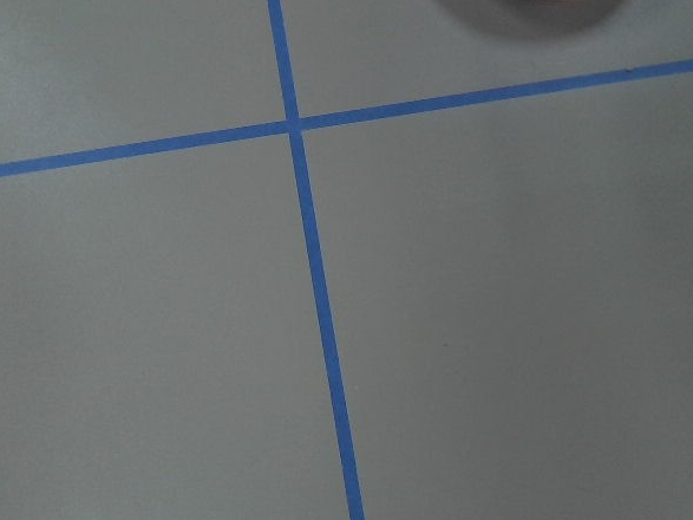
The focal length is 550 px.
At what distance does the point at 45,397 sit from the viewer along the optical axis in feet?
1.288

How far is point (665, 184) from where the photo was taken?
0.420 meters

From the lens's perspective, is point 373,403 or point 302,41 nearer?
point 373,403

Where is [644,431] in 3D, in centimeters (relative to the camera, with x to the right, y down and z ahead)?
(21.6, 12.5, 39.6)

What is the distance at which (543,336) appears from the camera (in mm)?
404

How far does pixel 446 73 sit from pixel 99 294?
31.1cm

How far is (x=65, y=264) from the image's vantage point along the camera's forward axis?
1.329 feet

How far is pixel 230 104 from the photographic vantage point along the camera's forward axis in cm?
42.2

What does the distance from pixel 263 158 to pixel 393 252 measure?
121mm

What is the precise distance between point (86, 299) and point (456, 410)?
0.282 metres

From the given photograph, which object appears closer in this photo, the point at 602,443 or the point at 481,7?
the point at 602,443

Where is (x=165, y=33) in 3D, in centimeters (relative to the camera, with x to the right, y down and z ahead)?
(-14.1, -17.6, 42.9)

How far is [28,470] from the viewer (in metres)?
0.386

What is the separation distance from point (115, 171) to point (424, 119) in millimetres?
238

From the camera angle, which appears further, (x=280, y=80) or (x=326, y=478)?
(x=280, y=80)

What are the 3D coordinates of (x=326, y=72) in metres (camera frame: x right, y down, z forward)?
(-0.016, -0.145, 0.426)

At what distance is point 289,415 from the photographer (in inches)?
15.51

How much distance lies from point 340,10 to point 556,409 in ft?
1.134

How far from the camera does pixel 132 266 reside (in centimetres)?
40.6

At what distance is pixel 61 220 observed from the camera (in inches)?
16.11

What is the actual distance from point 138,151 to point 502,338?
30.6 cm
